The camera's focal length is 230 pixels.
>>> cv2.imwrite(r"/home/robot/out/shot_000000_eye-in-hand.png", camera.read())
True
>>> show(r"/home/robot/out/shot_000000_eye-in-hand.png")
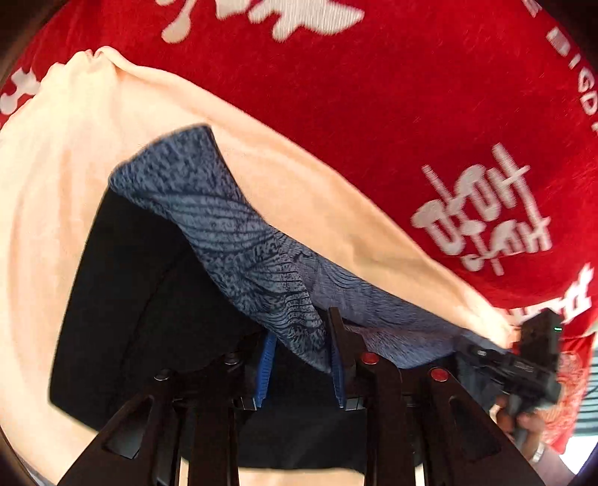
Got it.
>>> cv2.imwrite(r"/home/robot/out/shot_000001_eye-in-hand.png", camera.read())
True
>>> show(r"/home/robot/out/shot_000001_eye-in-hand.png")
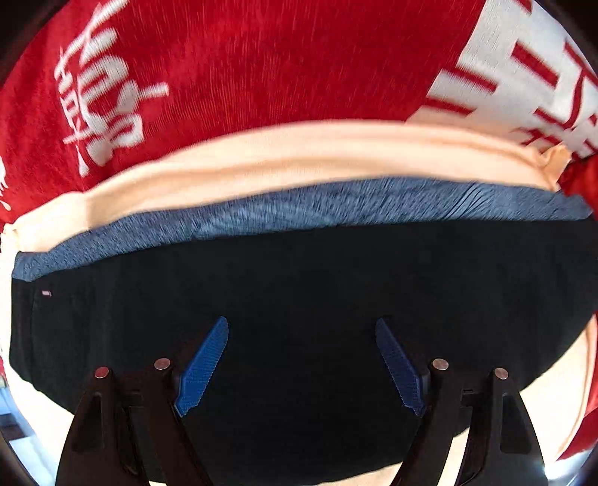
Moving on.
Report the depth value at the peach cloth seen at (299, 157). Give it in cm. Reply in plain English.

16.7 centimeters or so.

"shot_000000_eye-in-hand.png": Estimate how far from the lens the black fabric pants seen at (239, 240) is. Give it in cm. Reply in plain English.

I'd say 11.6 centimeters.

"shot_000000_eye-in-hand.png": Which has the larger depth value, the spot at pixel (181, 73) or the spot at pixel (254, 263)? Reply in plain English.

Probably the spot at pixel (181, 73).

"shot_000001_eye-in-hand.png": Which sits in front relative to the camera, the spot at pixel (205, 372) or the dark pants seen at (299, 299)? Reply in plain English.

The spot at pixel (205, 372) is the nearer one.

